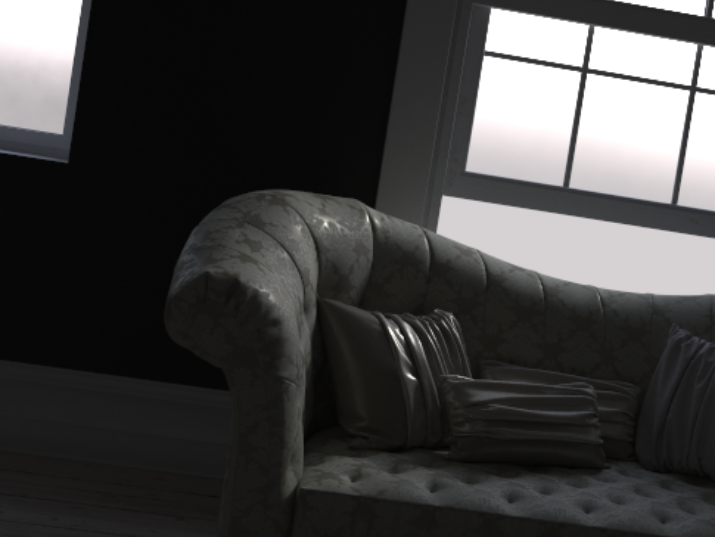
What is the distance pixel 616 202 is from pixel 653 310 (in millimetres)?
641

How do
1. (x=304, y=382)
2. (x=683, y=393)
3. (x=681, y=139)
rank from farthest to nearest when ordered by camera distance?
1. (x=681, y=139)
2. (x=683, y=393)
3. (x=304, y=382)

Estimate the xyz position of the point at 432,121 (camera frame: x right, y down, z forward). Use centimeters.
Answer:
(28, -54, 479)

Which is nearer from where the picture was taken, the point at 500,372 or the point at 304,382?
the point at 304,382

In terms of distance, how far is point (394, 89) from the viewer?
4.78 meters

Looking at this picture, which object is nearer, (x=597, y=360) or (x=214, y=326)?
(x=214, y=326)

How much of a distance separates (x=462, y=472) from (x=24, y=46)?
2648 millimetres

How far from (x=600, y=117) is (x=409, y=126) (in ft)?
2.45

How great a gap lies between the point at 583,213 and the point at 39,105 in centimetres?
216

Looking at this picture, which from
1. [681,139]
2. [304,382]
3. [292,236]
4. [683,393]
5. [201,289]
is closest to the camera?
[201,289]

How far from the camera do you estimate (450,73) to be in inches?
190

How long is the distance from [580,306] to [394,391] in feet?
2.84

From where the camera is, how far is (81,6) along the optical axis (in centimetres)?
517

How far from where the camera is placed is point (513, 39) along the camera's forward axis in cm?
487

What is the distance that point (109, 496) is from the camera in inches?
180

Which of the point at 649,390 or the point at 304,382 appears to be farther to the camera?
the point at 649,390

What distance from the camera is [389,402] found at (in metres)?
3.82

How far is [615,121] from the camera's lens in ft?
16.1

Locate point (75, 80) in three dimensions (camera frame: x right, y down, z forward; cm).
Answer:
(-109, -73, 519)

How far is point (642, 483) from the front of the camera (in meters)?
3.82

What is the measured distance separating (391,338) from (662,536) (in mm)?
1000

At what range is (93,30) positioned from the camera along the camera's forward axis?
16.0 ft

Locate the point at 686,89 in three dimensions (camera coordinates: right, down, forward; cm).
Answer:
(126, -69, 489)
